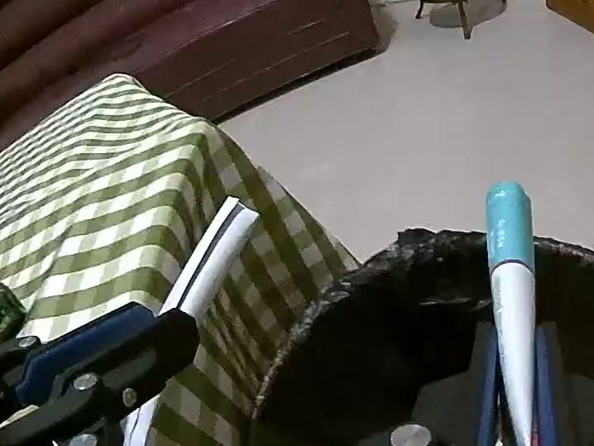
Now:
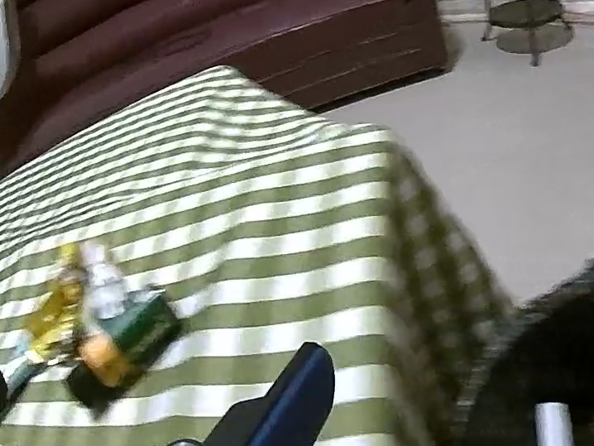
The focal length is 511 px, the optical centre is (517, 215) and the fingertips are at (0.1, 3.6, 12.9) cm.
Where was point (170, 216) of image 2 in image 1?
[34, 223]
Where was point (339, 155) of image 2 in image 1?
[157, 152]
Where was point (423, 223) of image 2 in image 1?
[256, 207]
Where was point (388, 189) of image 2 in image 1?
[184, 179]
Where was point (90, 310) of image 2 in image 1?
out of view
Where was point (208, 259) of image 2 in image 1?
[49, 258]
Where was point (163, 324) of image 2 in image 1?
[7, 318]
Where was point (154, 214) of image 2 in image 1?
[25, 223]
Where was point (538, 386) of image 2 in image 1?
[358, 369]
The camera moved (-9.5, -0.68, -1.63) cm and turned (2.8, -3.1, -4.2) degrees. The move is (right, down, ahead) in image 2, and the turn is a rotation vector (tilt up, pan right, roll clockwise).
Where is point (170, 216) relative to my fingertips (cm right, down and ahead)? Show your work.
Match in image 1: (34, 223)
Lens distortion: too large to triangulate
Estimated depth ≈ 25.0 cm
Right of the camera ≈ -20.4 cm
Down from the camera ≈ 0.0 cm
From the fingertips = (right, down, depth) − fingertips = (-20.4, 0.0, 25.0) − (0.1, 3.6, 12.9) = (-20.5, -3.6, 12.1) cm
Between the fingers? no
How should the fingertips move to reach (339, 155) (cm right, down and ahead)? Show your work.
Match in image 1: (157, 152)
Lens distortion: too large to triangulate
Estimated depth ≈ 27.5 cm
Right of the camera ≈ -10.1 cm
Down from the camera ≈ -3.4 cm
From the fingertips = (right, down, depth) − fingertips = (-10.1, -3.4, 27.5) − (0.1, 3.6, 12.9) = (-10.2, -7.0, 14.6) cm
Between the fingers? no
